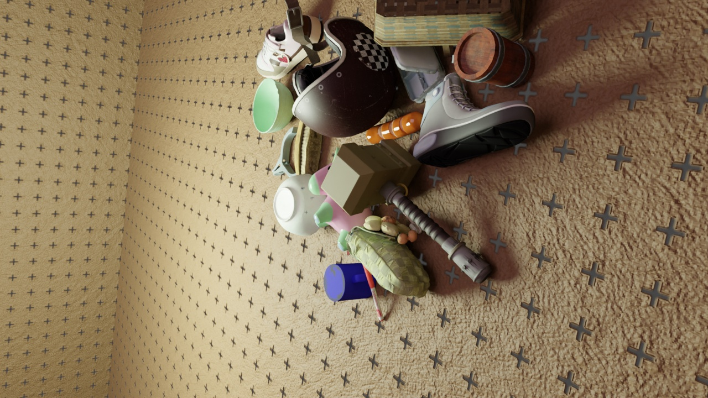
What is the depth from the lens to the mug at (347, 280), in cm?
109.1
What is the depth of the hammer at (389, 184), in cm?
91.5
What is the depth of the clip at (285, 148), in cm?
138.0
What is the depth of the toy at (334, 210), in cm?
109.4
